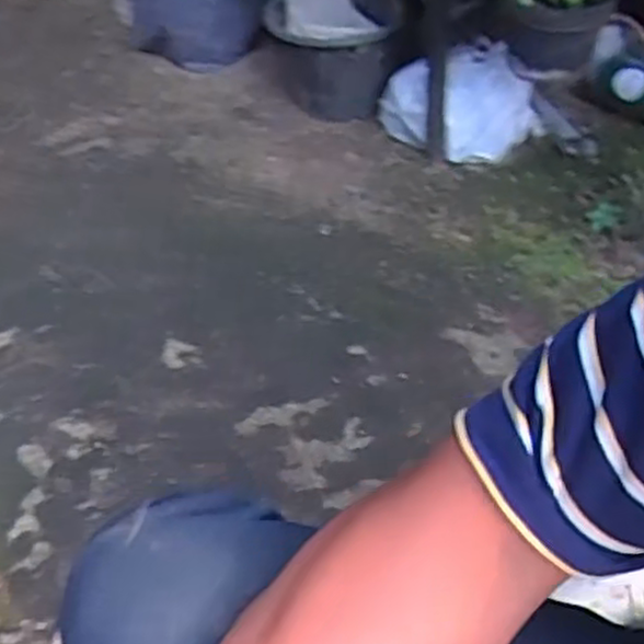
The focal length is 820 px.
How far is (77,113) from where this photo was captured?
1.823 metres

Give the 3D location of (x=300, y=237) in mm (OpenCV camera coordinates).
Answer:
(-37, -146, 1412)

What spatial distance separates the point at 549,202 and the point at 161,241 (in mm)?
678

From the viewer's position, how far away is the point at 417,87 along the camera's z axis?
1.543 metres

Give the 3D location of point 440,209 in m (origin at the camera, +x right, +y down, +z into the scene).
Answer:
(0.208, -0.196, 1.432)

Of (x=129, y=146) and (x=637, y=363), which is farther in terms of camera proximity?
(x=129, y=146)

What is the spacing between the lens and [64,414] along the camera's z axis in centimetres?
114.3

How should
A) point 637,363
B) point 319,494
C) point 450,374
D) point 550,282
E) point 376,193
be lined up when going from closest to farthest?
point 637,363 < point 319,494 < point 450,374 < point 550,282 < point 376,193

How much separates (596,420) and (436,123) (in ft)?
4.246

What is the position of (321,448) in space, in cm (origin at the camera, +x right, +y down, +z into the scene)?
(-0.1, 16.6, 106.7)

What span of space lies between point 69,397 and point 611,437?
97.6 cm

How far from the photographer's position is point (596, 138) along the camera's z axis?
5.113ft

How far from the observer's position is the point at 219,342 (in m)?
1.231

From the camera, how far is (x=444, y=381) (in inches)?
44.66

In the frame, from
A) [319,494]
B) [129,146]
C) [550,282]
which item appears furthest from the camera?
[129,146]

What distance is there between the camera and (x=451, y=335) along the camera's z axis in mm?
1208

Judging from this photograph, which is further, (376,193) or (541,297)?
(376,193)

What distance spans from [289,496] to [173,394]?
0.267 meters

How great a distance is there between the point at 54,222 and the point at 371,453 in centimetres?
79.6

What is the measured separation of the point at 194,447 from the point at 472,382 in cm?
38.9

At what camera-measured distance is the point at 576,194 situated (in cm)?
144.8

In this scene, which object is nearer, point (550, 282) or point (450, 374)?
point (450, 374)

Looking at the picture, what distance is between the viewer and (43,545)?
0.992m
